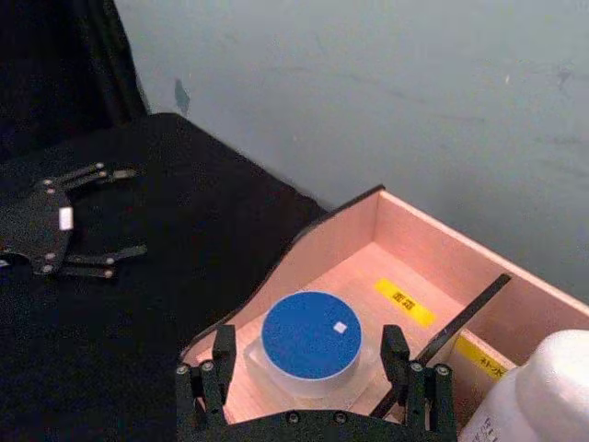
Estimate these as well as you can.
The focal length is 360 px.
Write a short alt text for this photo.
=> A robot gripper reaches over a round container with a blue top in an open box beside a black-covered surface.
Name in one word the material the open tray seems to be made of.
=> Wood
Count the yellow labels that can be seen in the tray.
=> Two
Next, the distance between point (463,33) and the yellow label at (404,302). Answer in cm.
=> approx. 20.0 cm
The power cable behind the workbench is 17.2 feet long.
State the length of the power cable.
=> The power cable is 17.2 feet long.
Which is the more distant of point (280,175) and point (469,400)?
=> point (280,175)
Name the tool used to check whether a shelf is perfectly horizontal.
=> A spirit level
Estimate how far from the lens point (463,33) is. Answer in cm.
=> approx. 25.9 cm
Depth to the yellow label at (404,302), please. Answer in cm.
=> approx. 26.7 cm
